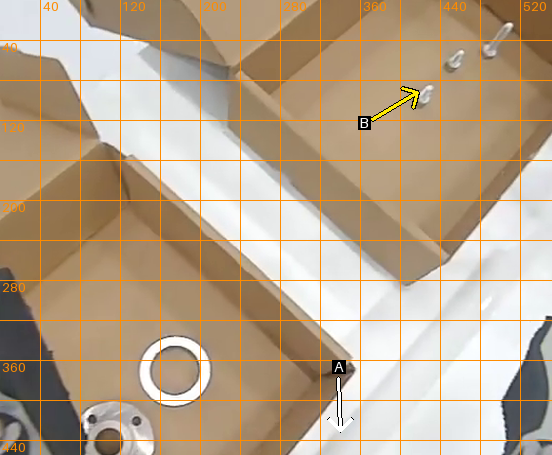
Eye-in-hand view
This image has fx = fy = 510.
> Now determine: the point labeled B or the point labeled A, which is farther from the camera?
Farther: the point labeled B
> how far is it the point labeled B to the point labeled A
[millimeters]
Close to 324 millimeters.
